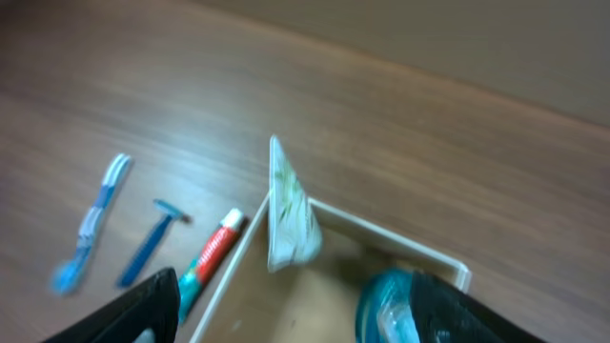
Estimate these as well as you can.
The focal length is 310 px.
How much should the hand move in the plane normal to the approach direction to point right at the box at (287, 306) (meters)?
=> You'd move 0.018 m left and 0.217 m down.
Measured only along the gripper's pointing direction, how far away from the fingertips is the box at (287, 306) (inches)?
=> About 7.3 in, forward only.
